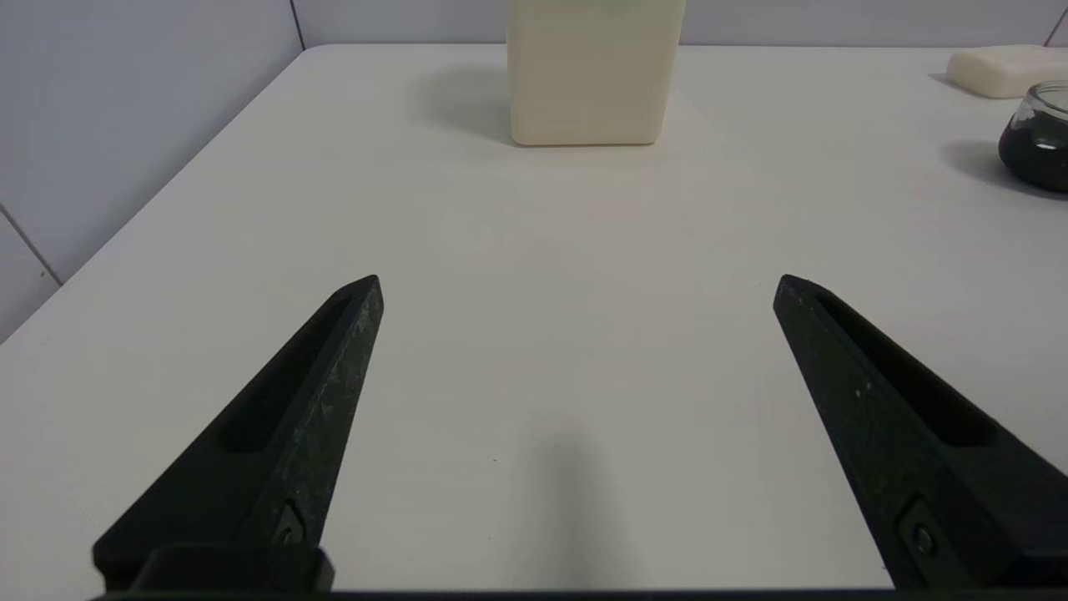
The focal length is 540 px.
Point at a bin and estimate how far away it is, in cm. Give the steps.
Location: (592, 76)
Edges: (509, 73), (671, 73)
Size in pixels = 671 - 509 = 162 px
Actual size ≈ 10.8 cm
Distance = focal length · actual size / size in pixels = 540 · 10.8 / 162 = 36.0 cm
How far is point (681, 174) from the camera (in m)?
0.367
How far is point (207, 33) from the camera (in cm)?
41.4
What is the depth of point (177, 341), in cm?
25.2
